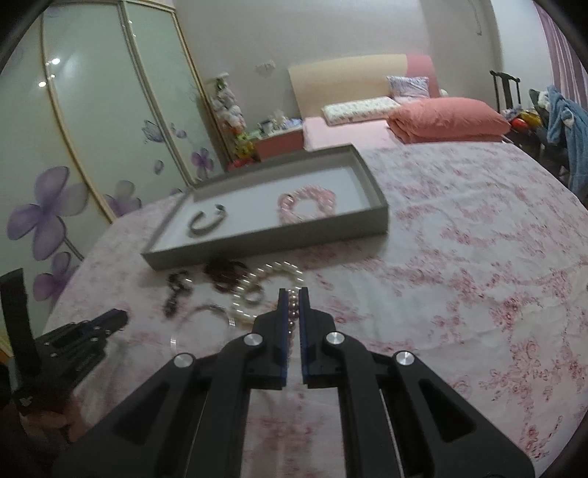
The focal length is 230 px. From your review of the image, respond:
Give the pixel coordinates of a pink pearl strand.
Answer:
(293, 316)

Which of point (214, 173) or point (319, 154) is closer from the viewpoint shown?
point (319, 154)

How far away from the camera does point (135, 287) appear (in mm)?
274

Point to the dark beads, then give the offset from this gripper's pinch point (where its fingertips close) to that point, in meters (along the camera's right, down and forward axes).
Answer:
(178, 290), offset (-0.139, 0.024, 0.114)

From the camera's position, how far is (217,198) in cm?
41.1

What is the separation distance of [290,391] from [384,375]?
0.335 ft

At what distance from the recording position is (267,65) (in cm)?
168.4

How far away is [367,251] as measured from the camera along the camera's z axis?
21.6 centimetres

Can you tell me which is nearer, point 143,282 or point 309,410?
point 309,410

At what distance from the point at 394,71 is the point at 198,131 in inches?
76.73

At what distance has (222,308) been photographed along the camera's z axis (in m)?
0.208

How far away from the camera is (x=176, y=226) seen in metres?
0.364

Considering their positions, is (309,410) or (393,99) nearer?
(309,410)

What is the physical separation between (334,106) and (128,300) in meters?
2.093

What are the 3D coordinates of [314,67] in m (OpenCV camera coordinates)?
(0.202, -1.603, 1.645)

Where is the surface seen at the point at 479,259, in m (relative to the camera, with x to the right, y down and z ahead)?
(0.180, 0.018, 0.163)

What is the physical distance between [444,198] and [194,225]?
1.242 feet

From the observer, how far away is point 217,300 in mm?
219

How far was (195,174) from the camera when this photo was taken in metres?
1.679
